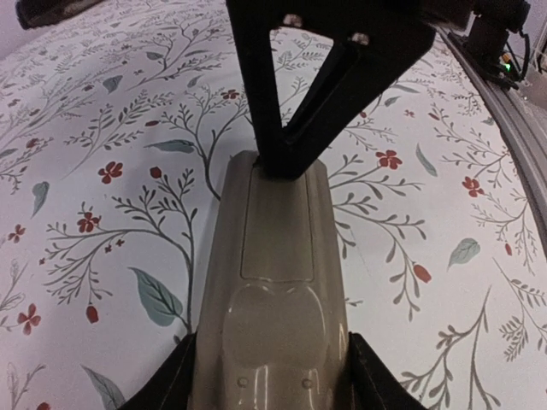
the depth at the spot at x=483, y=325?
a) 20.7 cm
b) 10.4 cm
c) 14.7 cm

b)

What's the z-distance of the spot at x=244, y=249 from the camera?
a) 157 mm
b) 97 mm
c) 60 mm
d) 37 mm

b)

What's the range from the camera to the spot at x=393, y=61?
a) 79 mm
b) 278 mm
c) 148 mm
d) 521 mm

a)

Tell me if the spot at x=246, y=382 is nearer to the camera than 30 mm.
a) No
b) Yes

a)

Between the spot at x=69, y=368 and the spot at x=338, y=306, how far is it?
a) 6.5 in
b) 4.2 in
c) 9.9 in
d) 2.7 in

b)

